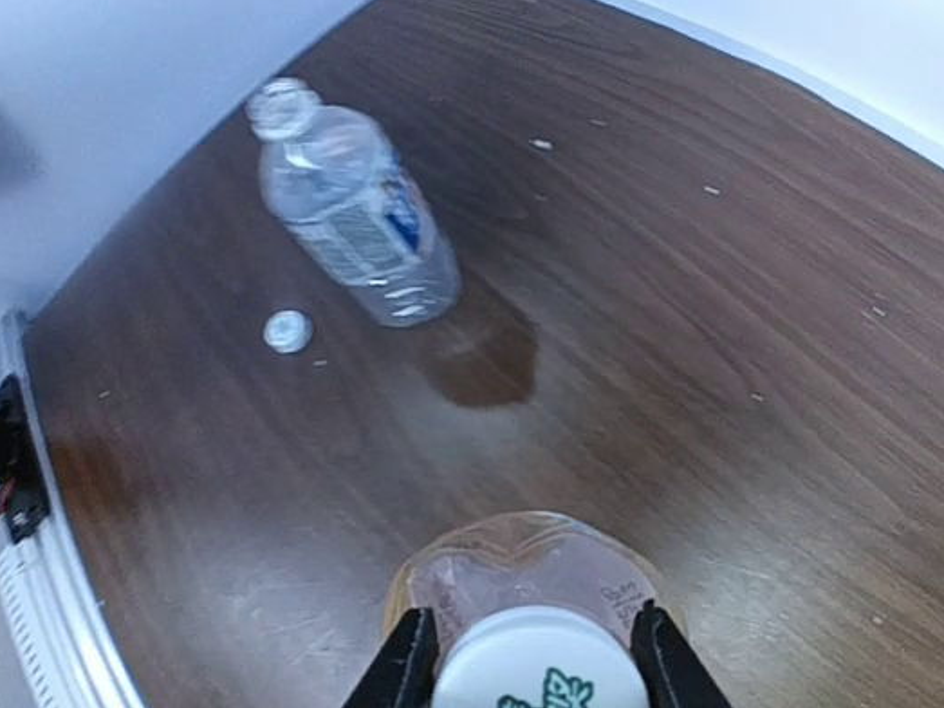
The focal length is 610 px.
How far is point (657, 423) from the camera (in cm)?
34.8
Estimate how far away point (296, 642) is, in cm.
33.3
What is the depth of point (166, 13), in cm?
53.9
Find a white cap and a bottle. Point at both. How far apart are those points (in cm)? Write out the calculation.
White cap: at (533, 674), depth ~ 6.9 cm
Bottle: at (336, 183), depth ~ 29.6 cm
Gap across the image ~ 14.7 cm
Depth gap = 29.6 - 6.9 = 22.7 cm
Total distance = sqrt(gap across the image**2 + depth gap**2) = sqrt(14.7**2 + 22.7**2) = 27.0 cm
